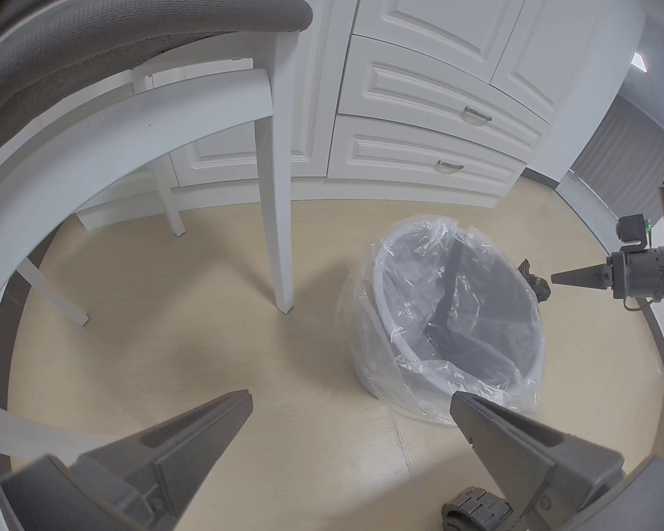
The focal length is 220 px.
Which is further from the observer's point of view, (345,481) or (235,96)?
(345,481)

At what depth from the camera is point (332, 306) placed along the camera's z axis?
45.5 centimetres

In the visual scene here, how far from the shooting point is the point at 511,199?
3.330 feet

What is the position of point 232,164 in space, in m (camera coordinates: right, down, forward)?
(-0.254, -0.258, 0.515)

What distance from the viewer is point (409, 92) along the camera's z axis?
443 mm

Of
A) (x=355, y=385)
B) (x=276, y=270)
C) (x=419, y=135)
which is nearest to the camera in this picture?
(x=276, y=270)

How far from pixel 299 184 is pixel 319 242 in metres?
0.192

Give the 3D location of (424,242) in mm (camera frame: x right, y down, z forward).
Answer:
(117, -31, 265)

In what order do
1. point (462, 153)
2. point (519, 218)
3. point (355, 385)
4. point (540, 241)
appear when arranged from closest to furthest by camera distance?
point (355, 385) → point (462, 153) → point (540, 241) → point (519, 218)

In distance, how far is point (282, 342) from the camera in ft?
1.282

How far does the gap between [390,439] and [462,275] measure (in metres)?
0.298

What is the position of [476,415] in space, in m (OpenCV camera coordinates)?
(0.053, 0.054, 0.059)

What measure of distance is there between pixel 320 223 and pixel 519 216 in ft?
3.429

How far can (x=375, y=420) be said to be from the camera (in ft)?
1.044

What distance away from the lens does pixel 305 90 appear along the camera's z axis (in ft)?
1.370

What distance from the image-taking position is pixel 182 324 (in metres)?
0.383

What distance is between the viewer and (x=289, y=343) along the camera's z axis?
0.392 metres

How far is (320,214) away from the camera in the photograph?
638 mm

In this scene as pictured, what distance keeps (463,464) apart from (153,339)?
64.3 cm

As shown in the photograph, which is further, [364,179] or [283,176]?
[364,179]

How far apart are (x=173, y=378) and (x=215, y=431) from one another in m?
0.379

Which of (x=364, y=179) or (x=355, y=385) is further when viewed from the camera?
(x=364, y=179)

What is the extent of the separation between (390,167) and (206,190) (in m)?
0.531
